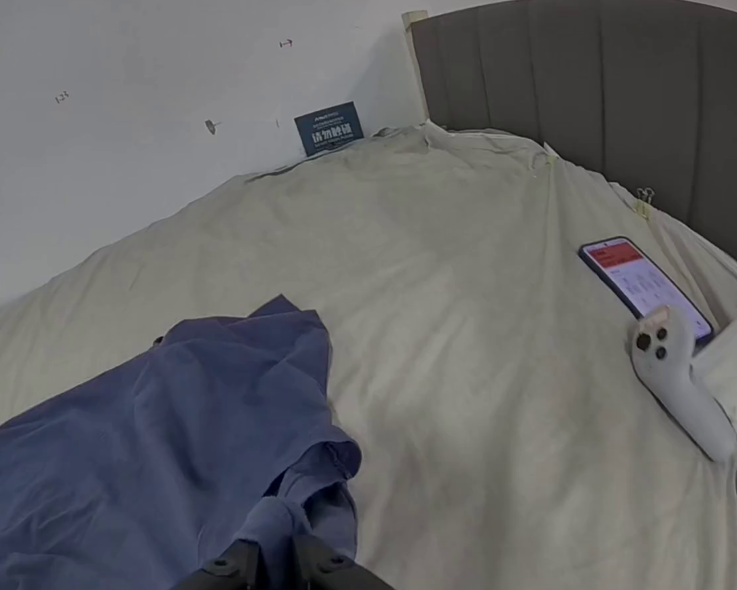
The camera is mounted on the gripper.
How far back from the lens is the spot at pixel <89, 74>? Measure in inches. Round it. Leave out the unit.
29
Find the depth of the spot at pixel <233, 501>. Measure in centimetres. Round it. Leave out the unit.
21
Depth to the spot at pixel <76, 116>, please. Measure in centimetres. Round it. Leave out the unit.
76
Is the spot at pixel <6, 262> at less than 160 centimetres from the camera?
Yes.
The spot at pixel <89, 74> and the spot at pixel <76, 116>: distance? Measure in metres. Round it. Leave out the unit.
0.13
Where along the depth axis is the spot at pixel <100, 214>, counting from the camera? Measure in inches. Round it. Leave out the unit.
36
